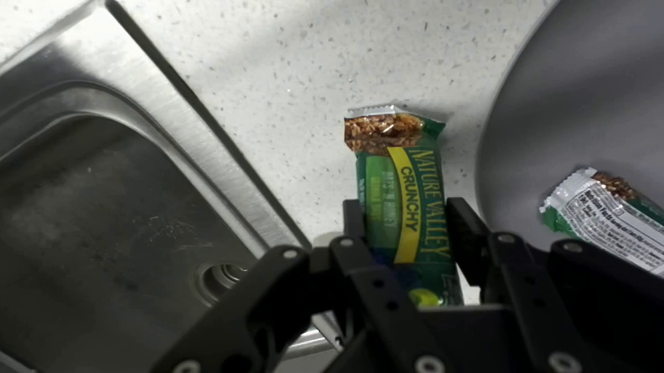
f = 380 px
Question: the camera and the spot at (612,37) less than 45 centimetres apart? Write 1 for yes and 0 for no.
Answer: 1

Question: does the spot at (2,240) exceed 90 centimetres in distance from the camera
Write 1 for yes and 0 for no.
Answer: 0

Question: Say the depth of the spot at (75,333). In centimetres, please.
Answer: 60.3 centimetres

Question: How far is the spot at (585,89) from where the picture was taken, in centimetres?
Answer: 19.8 centimetres

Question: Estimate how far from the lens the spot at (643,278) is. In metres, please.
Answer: 0.105 metres

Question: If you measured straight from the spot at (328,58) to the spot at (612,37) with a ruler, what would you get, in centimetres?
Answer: 13.9 centimetres

